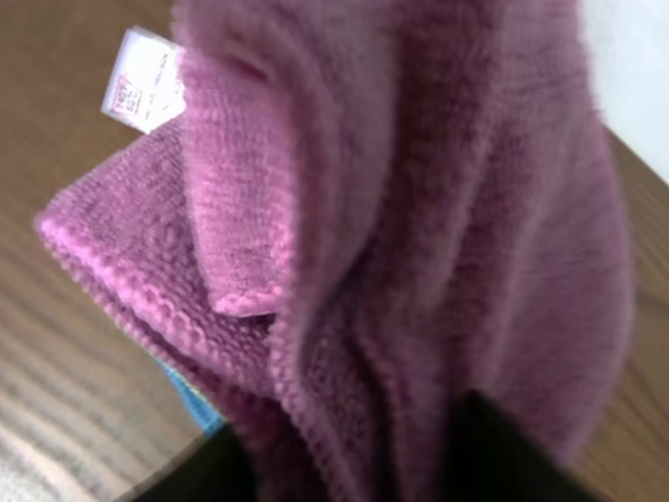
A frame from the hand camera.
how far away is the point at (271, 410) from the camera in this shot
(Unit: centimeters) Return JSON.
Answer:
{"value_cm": 7.9}
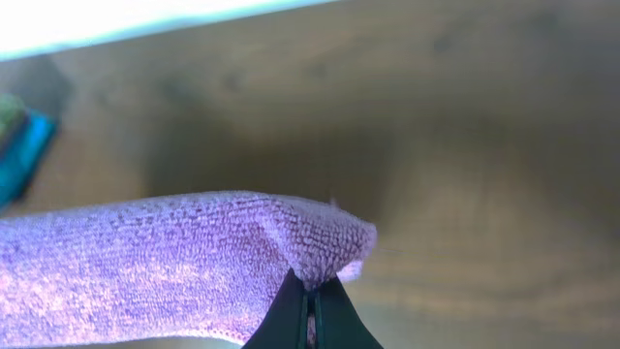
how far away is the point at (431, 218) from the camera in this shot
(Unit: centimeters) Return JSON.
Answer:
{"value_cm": 27.8}
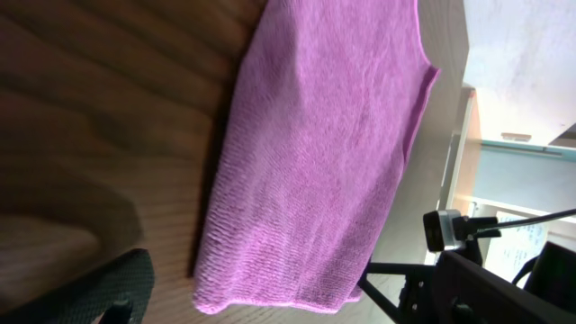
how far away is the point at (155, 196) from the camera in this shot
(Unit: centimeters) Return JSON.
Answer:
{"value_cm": 10.8}
